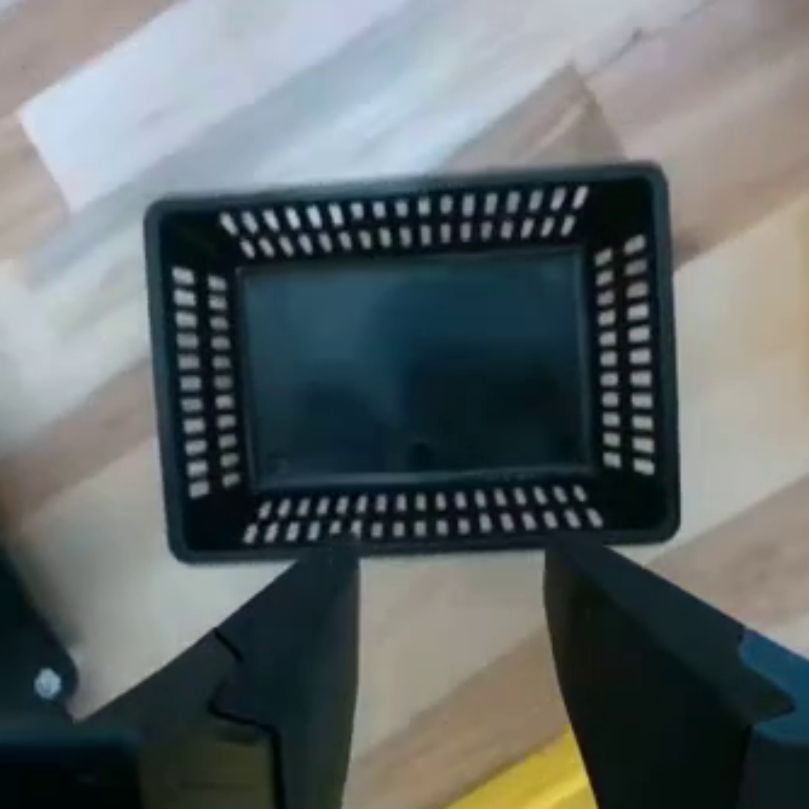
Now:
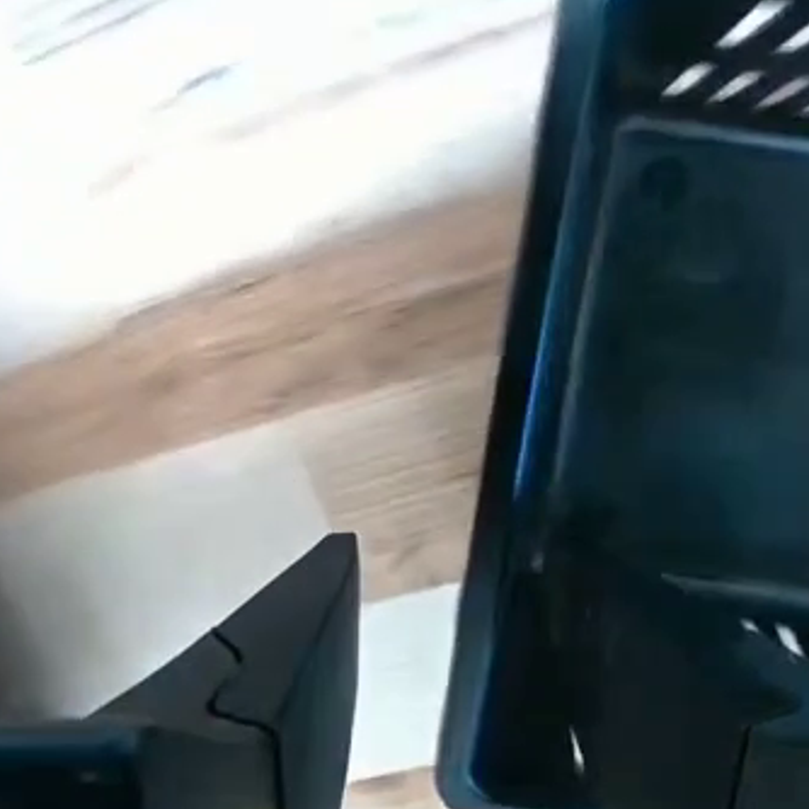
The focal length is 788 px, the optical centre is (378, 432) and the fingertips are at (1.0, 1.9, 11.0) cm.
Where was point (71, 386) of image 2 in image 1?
[70, 435]
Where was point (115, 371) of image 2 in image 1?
[90, 422]
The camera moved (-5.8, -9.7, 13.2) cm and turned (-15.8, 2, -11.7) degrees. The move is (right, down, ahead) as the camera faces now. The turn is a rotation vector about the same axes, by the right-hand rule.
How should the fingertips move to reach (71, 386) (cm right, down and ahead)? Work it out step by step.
Same point in image 1: (70, 435)
Lens distortion: small
Corrected for the turn = (70, 435) rotated by (15.8, -2, 11.7) degrees = (51, 141)
Shift in y = 141 - 386 = -245 px
Pixels from centre = 141 - 432 = -291 px
Depth = (focal length * move down - pixels from centre * move ahead) / shift = (788 * (-9.7) - (-291) * 13.2) / (-245) = (-7643.6 - (-3841.2)) / (-245) = -3802.4 / (-245) = 15.5 cm
Right of the camera = (x - centre x) * depth / focal length = (71 - 378) * 15.5 / 788 = -6.0 cm
Down from the camera = (y - centre y) * depth / focal length = (386 - 432) * 15.5 / 788 = -0.9 cm
From the fingertips = (right, down, depth) - fingertips = (-6.0, -0.9, 15.5) - (1.0, 1.9, 11.0) = (-7.0, -2.8, 4.5) cm
Between the fingers? no
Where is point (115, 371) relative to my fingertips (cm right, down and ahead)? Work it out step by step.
Same point in image 1: (90, 422)
Lens distortion: small
Corrected for the turn = (90, 422) rotated by (15.8, -2, 11.7) degrees = (74, 131)
Shift in y = 131 - 371 = -240 px
Pixels from centre = 131 - 432 = -301 px
Depth = (focal length * move down - pixels from centre * move ahead) / shift = (788 * (-9.7) - (-301) * 13.2) / (-240) = (-7643.6 - (-3973.2)) / (-240) = -3670.4 / (-240) = 15.3 cm
Right of the camera = (x - centre x) * depth / focal length = (115 - 378) * 15.3 / 788 = -5.1 cm
Down from the camera = (y - centre y) * depth / focal length = (371 - 432) * 15.3 / 788 = -1.2 cm
From the fingertips = (right, down, depth) - fingertips = (-5.1, -1.2, 15.3) - (1.0, 1.9, 11.0) = (-6.1, -3.1, 4.3) cm
Between the fingers? no
